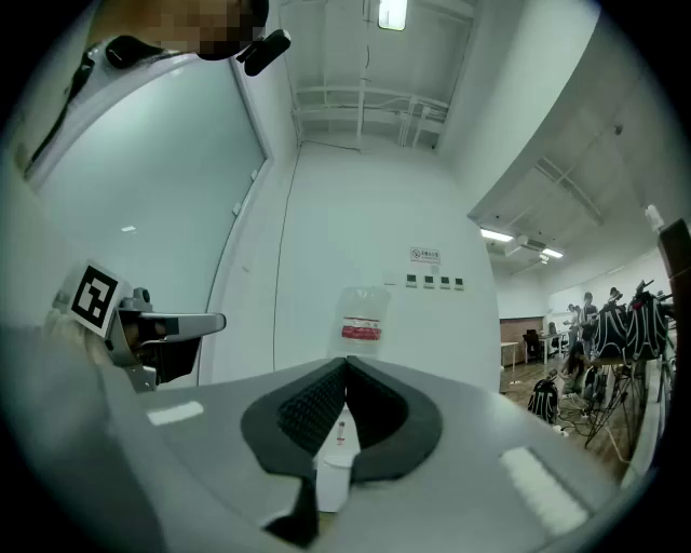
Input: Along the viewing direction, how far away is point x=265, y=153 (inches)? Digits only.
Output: 43.6
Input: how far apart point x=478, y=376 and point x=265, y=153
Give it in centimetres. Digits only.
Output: 244.8
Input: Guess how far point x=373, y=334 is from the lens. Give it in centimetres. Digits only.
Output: 77.1
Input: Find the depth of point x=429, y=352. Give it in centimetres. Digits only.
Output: 96.6
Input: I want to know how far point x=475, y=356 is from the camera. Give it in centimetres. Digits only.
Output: 94.6
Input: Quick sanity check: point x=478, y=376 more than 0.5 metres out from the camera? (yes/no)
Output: yes
